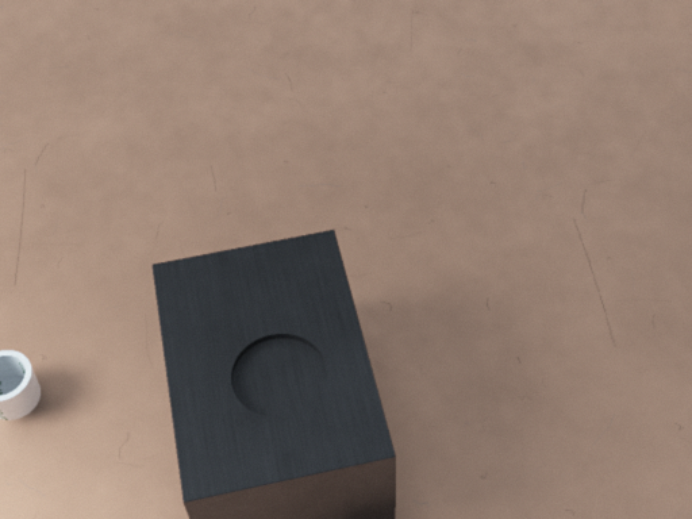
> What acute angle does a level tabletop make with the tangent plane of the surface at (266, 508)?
90 deg
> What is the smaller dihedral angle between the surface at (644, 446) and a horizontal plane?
0 deg
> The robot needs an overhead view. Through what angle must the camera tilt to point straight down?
37 deg
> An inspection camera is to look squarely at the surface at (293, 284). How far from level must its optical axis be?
90 deg
